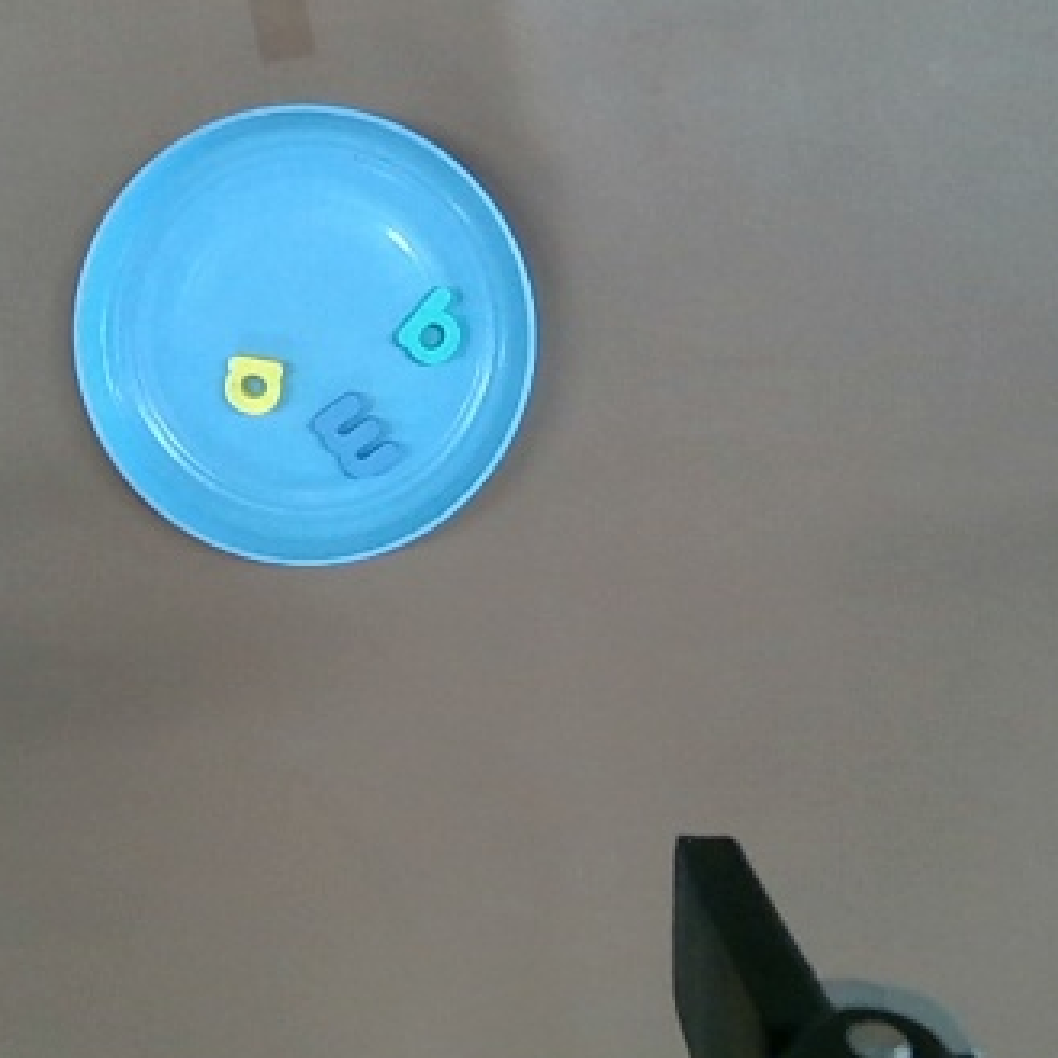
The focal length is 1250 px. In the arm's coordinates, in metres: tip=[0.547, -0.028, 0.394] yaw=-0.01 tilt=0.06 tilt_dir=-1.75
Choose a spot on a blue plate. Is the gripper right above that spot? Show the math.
Blue plate: at (319, 242)
Going straight down, the gripper lands at: (376, 402)
Offset right in the image ≈ -0.023 m
Offset up in the image ≈ 0.071 m
Image right, in the arm's axes = (cos(yaw), sin(yaw)) = (cos(-0.01), sin(-0.01)) = (1.000, -0.010)
Image up, in the arm's axes = (-sin(yaw), cos(yaw)) = (0.010, 1.000)
Move = offset right × image right + offset up × image up = -0.023 × (1.000, -0.010) + 0.071 × (0.010, 1.000) = (-0.022, 0.071) m
Target = tip + move = (0.547, -0.028) + (-0.022, 0.071) = (0.525, 0.043) m
Length of the move = √((-0.022)² + 0.071²) = 0.074 m
Lined up (within 0.02 m)? 0.074 ≥ 0.02, so no
